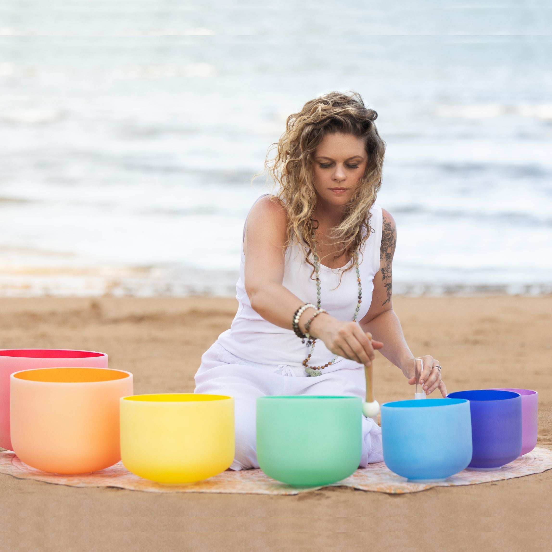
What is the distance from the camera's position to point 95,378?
5.32 metres

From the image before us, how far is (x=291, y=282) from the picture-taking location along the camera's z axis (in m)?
5.48

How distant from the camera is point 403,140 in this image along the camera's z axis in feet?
118

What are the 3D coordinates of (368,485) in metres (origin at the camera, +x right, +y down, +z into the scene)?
(0.29, 0.66, 4.57)

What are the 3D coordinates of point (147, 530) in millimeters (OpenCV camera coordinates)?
(-343, 678, 3867)

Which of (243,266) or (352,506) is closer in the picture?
(352,506)

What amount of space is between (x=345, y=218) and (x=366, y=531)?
200cm

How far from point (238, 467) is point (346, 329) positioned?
119cm

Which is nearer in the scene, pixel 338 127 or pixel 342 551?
pixel 342 551

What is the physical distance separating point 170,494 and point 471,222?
2105 cm

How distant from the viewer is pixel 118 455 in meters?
4.78

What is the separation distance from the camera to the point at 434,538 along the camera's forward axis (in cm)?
380

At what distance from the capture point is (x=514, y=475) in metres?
4.88

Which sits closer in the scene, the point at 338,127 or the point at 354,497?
the point at 354,497

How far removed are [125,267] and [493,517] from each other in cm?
1522

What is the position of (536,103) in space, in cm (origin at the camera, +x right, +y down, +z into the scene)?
(731, -484, 4062)

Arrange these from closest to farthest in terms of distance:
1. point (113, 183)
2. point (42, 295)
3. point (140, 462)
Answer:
point (140, 462) < point (42, 295) < point (113, 183)

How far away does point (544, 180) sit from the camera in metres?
30.3

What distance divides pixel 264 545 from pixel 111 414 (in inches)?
42.9

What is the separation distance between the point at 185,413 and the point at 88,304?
10246 mm

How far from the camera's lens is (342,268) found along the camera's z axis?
5.58m

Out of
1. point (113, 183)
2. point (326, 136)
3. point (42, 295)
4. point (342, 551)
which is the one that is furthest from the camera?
point (113, 183)

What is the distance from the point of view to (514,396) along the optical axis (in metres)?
5.17
